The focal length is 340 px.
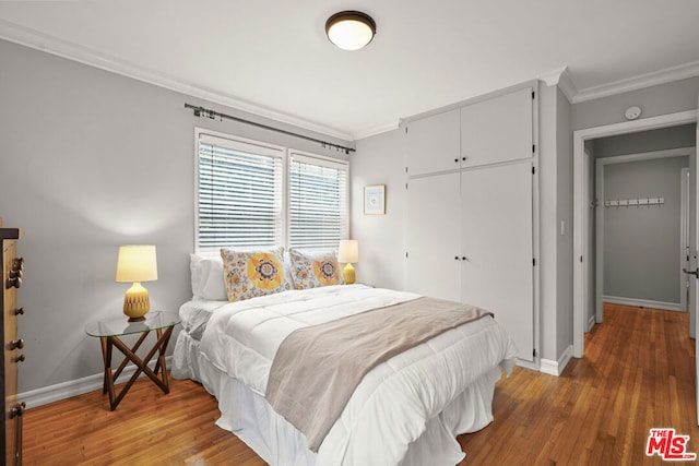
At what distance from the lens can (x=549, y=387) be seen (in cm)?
271

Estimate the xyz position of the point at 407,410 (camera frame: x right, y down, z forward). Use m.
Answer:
(0.25, 0.75, 1.44)

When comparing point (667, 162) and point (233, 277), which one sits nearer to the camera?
point (233, 277)

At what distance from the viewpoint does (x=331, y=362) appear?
5.37 ft

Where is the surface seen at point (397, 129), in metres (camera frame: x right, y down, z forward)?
(0.59, -1.28, 4.23)

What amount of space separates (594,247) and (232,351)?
4.80 metres

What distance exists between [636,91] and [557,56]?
3.34 feet

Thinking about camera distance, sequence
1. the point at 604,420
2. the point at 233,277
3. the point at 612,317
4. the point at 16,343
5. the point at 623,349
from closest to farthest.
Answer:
the point at 16,343, the point at 604,420, the point at 233,277, the point at 623,349, the point at 612,317

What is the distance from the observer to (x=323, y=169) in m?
4.45

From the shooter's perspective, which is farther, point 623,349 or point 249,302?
point 623,349

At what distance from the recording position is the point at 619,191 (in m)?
5.52

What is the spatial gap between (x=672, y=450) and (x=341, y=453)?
197 cm

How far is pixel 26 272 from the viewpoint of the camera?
2393 millimetres

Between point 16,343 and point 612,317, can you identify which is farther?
point 612,317

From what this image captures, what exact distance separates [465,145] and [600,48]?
4.12 feet

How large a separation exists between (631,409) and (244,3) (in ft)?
12.0

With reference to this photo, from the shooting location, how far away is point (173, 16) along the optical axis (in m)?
2.16

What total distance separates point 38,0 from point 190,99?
1235 mm

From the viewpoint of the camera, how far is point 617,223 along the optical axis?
5.55 m

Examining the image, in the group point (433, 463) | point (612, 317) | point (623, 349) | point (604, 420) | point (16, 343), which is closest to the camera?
point (16, 343)

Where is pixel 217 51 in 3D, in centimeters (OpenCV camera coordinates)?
(-99, -137, 257)

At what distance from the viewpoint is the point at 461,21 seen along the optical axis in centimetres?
220

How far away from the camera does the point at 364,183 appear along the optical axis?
4.61 metres
